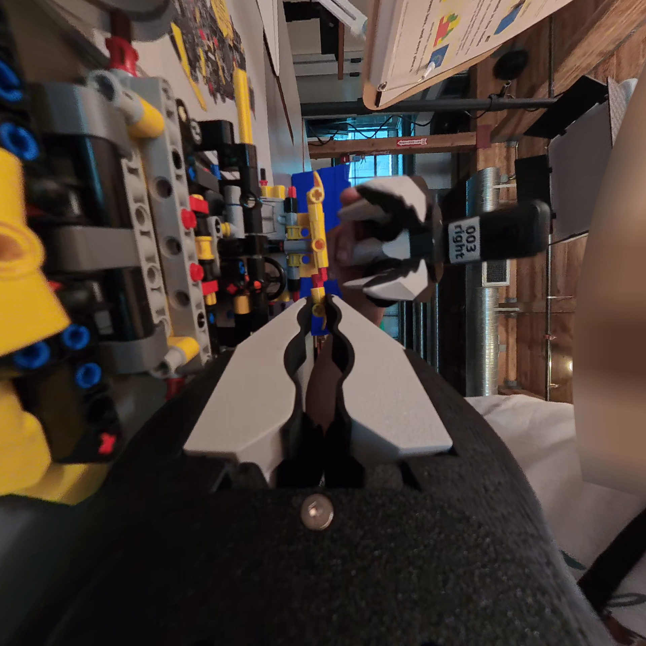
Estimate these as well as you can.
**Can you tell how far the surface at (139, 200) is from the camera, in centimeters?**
7.5 centimeters

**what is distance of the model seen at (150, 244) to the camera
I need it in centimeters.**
7.5 centimeters

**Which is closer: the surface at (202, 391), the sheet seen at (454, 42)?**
The surface at (202, 391)

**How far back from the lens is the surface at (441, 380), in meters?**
0.083 meters

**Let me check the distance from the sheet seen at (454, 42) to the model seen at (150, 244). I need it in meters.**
0.483 meters

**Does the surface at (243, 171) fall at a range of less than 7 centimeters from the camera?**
No

